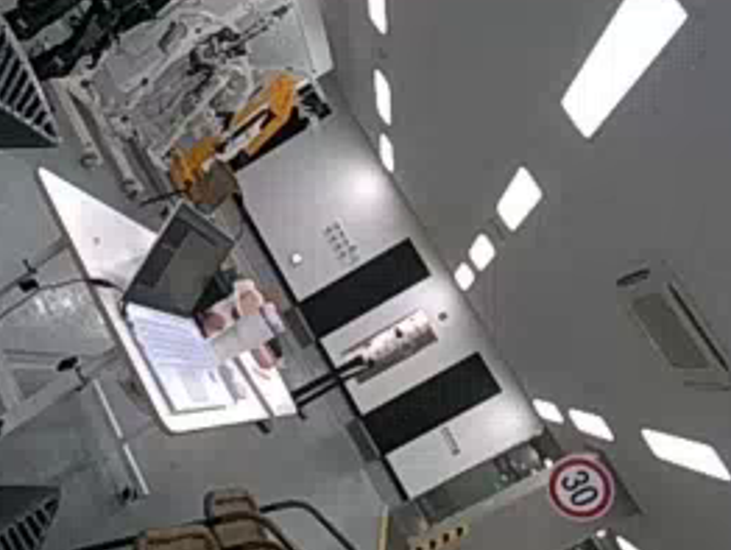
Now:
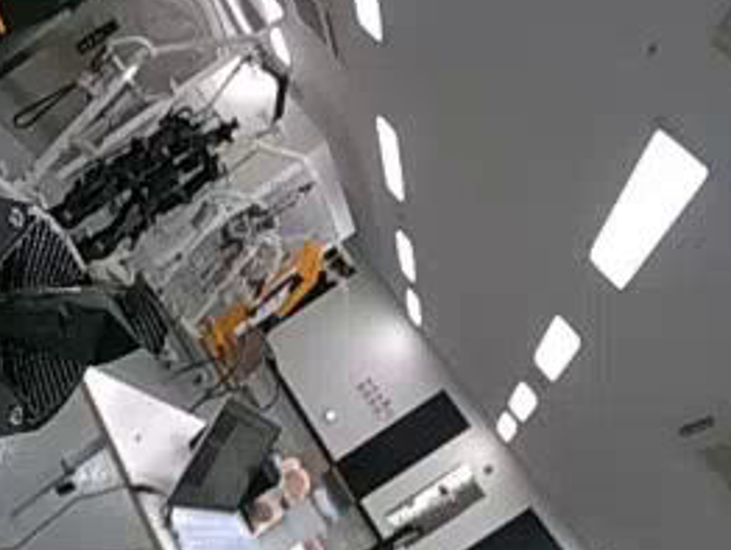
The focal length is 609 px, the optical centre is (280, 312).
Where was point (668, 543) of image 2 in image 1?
[590, 379]
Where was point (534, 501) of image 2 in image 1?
[481, 346]
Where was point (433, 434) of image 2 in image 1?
[394, 280]
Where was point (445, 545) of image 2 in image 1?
[395, 382]
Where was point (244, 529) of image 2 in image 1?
[196, 332]
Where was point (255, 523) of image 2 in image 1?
[208, 331]
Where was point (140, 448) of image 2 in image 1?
[99, 249]
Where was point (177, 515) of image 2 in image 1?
[132, 308]
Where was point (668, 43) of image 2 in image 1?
out of view
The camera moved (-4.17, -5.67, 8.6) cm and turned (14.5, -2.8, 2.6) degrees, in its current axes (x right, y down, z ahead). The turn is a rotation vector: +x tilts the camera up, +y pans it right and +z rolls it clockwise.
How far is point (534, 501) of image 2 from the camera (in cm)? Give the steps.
In image 1: (481, 346)
Lens distortion: small
With the camera's turn undone = (481, 346) rotated by (-14.5, 2.8, -2.6) degrees = (530, 498)
Disparity in x = 530 - 534 = -4 px, too small to triangulate
Depth by eye ≈ 854.0 cm
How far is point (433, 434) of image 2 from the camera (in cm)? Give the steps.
In image 1: (394, 280)
Lens distortion: small
With the camera's turn undone = (394, 280) rotated by (-14.5, 2.8, -2.6) degrees = (430, 430)
Disparity in y = 430 - 434 = -4 px, too small to triangulate
Depth by eye ≈ 859.5 cm
